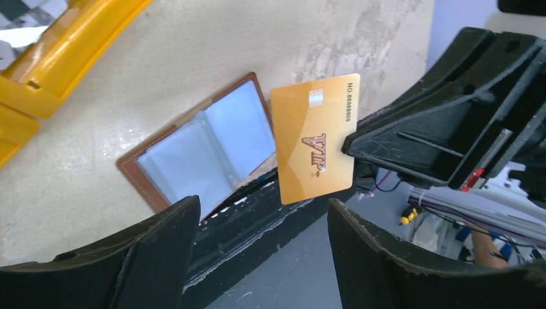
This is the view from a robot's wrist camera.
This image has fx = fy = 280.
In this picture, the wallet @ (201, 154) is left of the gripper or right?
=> The answer is left.
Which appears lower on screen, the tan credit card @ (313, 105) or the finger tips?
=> In the picture, the finger tips appear lower than the tan credit card @ (313, 105).
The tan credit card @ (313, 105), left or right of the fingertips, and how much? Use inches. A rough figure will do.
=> My estimate is 1 in to the right.
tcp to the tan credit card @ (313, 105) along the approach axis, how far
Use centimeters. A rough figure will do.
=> Around 5 cm to go.
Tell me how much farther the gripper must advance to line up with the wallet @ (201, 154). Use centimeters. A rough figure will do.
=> 10 cm in the pointing direction.
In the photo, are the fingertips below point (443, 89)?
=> Yes.
